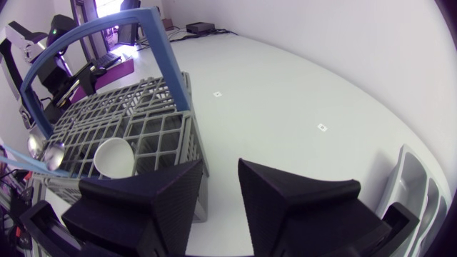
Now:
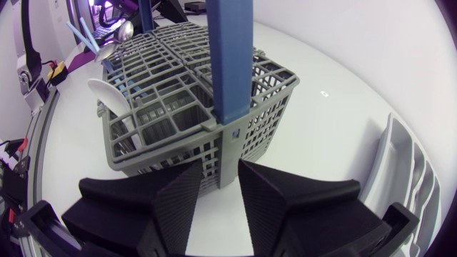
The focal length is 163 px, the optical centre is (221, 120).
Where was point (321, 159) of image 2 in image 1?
hidden
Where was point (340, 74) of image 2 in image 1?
[347, 95]
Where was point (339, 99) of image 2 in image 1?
[341, 132]
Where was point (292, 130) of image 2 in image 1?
hidden
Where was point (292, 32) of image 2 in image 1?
[293, 48]
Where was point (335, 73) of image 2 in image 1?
[340, 94]
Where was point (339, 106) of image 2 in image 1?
[340, 141]
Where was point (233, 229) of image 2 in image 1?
out of view
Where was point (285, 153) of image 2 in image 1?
hidden
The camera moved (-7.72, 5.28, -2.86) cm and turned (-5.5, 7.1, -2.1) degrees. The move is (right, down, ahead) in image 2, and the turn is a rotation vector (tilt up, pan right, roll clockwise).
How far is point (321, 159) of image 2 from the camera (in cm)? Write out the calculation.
In image 1: hidden, so can't triangulate
Depth by eye: about 20.1 cm
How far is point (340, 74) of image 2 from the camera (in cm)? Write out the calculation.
In image 1: (347, 95)
Lens distortion: too large to triangulate
Depth by eye: about 38.5 cm
